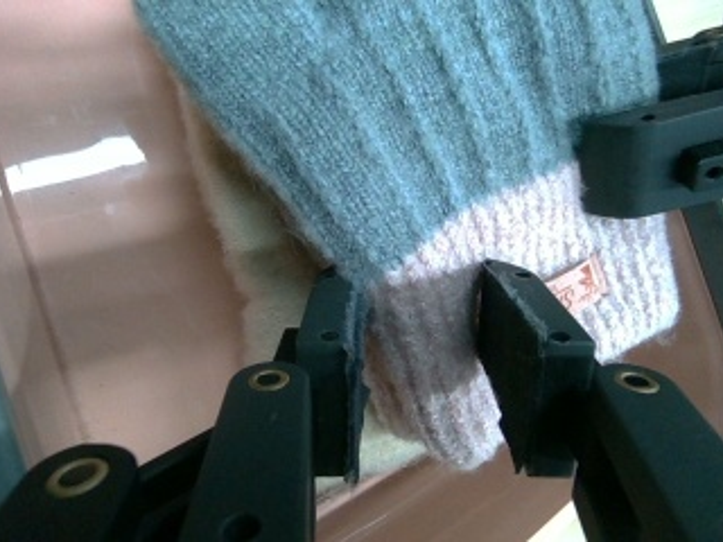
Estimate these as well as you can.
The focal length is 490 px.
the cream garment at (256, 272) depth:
165 mm.
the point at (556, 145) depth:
118 mm.
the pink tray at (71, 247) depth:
142 mm.
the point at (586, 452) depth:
68 mm.
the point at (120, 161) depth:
152 mm.
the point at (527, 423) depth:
73 mm.
